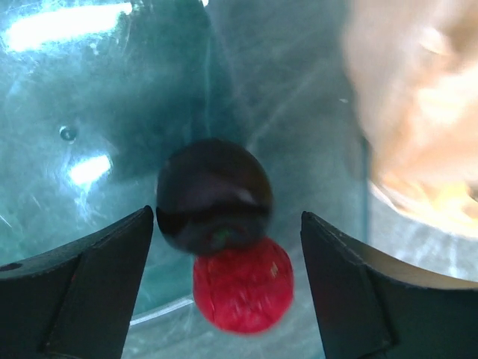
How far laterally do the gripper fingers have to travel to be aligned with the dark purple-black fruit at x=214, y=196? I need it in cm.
left by 0.5
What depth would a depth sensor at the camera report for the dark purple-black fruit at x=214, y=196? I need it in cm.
13.4
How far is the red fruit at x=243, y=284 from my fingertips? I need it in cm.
4.2
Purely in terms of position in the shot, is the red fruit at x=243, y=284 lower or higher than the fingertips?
lower
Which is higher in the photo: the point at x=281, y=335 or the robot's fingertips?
the robot's fingertips
